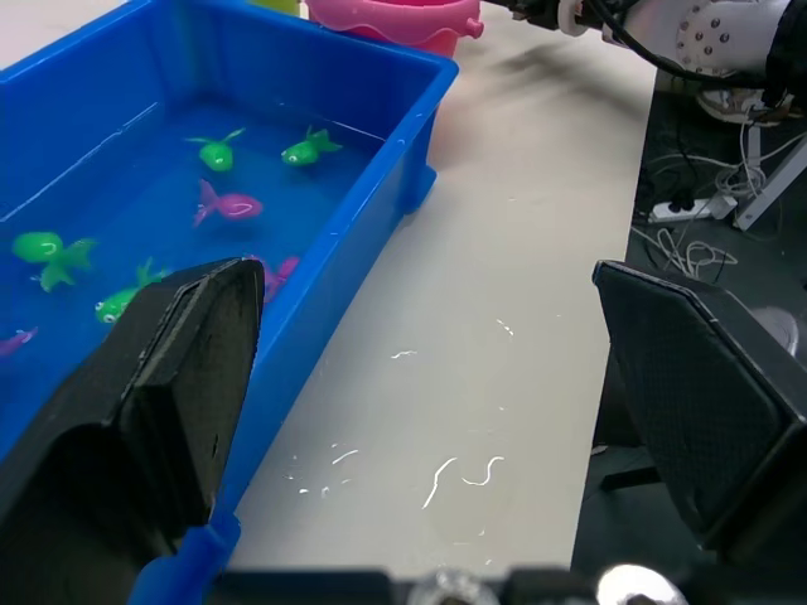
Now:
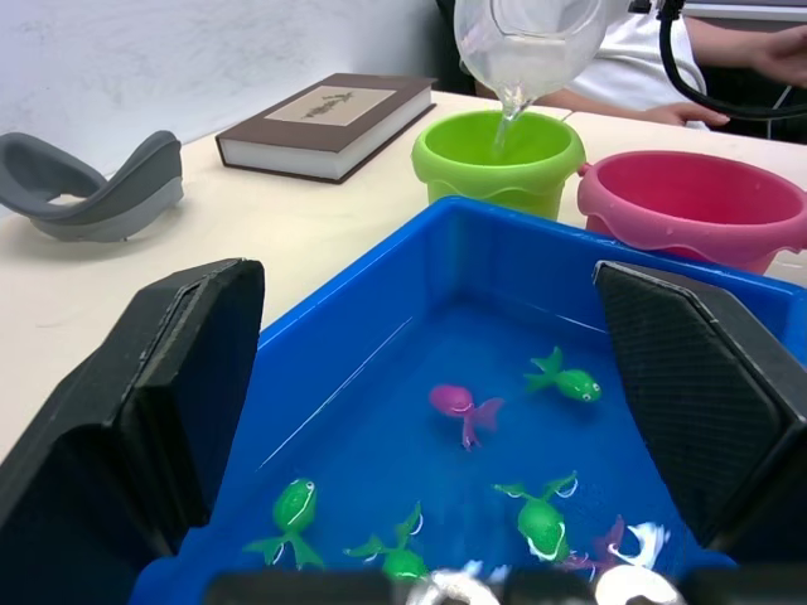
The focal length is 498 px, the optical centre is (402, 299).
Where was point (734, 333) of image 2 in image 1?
on the gripper
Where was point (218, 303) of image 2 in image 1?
on the gripper
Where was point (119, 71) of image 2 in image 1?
out of view
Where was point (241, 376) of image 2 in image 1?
on the gripper
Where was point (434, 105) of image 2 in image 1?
out of view
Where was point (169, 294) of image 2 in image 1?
on the gripper
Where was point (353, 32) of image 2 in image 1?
out of view
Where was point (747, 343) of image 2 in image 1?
on the gripper
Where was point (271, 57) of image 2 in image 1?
out of view
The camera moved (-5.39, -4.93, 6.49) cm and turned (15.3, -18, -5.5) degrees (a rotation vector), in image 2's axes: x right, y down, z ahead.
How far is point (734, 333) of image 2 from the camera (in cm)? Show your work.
In image 1: it moves with the camera, so can't triangulate
Depth by eye ≈ 6.4 cm
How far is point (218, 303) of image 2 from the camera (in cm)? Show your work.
In image 1: it moves with the camera, so can't triangulate
Depth by eye ≈ 7.2 cm
